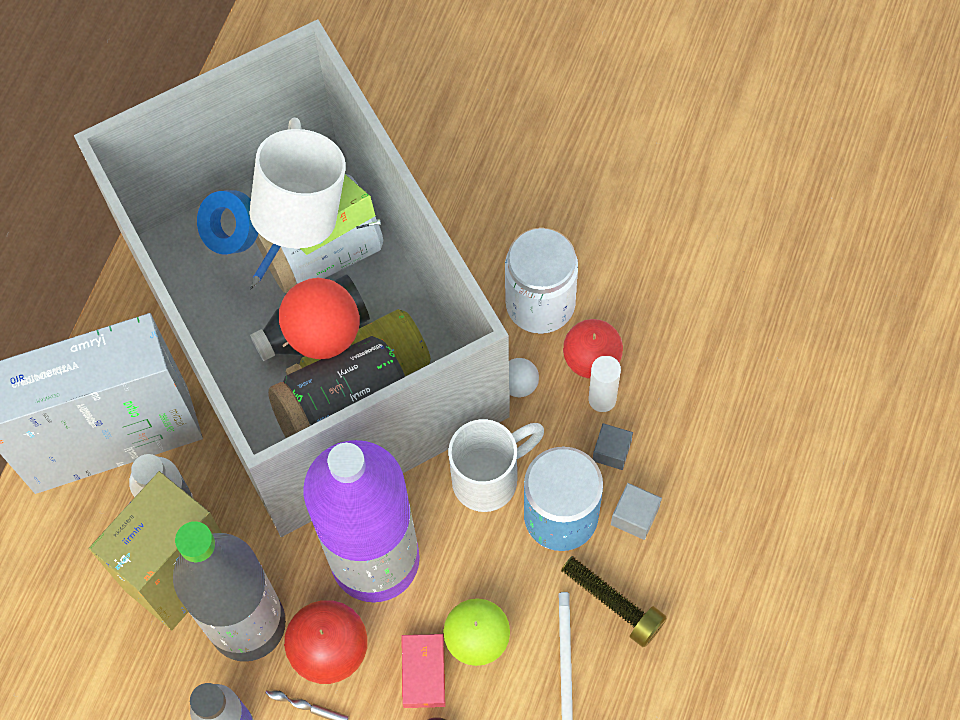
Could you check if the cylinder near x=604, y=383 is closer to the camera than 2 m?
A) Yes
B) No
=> A)
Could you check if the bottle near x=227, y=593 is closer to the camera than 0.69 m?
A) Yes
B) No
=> B)
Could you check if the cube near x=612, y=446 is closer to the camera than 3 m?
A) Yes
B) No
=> A)
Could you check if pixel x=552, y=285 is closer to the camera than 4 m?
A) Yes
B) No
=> A)
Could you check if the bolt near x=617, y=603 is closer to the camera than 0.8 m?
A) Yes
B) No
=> B)
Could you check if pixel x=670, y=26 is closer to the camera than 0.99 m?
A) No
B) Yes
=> A)
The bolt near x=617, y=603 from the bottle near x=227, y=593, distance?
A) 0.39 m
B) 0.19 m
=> A)
